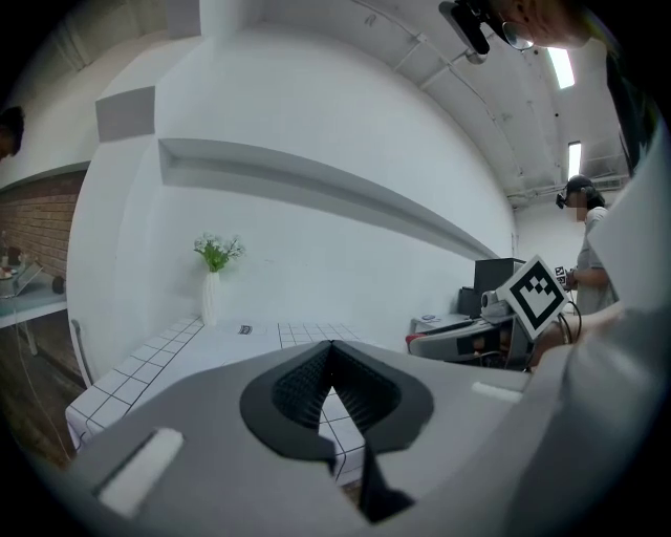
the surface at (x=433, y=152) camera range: 98cm
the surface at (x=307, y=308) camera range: 75cm
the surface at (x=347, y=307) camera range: 84cm
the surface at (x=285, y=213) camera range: 70cm
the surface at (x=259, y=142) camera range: 50cm
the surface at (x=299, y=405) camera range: 7cm
